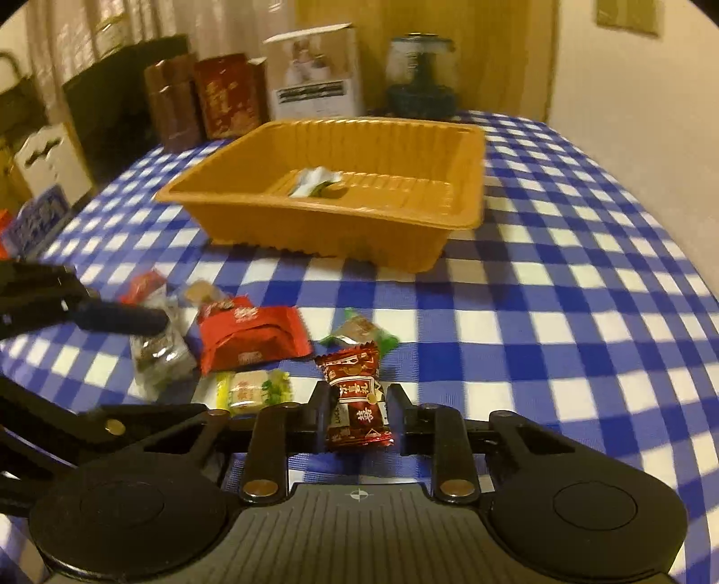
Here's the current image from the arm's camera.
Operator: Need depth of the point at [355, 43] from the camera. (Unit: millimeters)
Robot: I'd say 429 millimeters.
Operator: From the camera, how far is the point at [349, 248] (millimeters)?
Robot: The camera is 251 millimeters from the point at [349, 248].
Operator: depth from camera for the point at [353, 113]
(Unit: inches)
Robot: Estimated at 18.7 inches.
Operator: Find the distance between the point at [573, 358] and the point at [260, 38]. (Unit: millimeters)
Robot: My estimate is 1621 millimeters.
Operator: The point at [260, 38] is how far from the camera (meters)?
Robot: Estimated at 1.071 meters.
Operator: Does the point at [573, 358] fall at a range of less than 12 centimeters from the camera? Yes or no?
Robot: no
